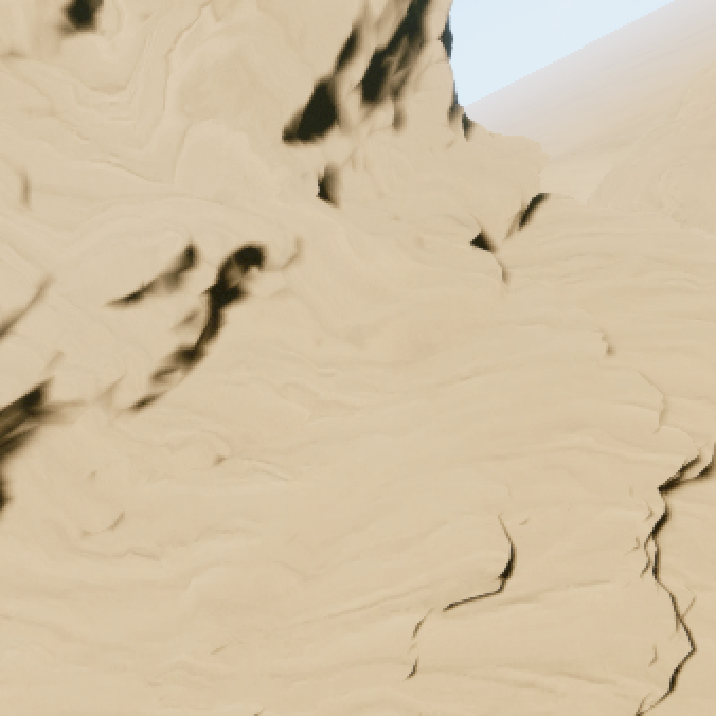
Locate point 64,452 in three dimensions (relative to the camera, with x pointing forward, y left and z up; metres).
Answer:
(22.31, 10.00, -3.26)

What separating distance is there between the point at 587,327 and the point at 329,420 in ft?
30.7

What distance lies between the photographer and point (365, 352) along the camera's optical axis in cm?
2534

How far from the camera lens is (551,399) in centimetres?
2181

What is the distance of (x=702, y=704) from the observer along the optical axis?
732 inches

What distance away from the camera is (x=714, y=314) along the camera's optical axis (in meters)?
24.7

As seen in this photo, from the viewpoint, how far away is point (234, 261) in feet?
78.6

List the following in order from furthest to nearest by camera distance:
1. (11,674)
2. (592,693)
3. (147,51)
1. (147,51)
2. (11,674)
3. (592,693)

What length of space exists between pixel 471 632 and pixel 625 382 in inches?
372

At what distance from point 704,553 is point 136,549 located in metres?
18.2

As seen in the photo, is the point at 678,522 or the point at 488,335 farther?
the point at 488,335

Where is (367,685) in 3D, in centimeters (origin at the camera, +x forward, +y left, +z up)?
(1787, -27, -920)

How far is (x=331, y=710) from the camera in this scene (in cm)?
1784

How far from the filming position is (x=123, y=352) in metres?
22.9

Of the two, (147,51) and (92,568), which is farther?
(147,51)

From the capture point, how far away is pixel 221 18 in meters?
25.0

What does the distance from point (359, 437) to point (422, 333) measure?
4.49m

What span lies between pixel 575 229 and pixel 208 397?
15.8 meters

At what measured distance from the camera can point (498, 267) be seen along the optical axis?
2643 centimetres

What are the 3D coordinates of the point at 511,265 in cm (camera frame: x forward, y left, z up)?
(2749, -586, 333)

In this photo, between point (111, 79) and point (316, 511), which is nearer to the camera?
point (316, 511)

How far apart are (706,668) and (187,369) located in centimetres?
1911

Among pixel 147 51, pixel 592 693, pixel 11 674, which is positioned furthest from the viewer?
pixel 147 51
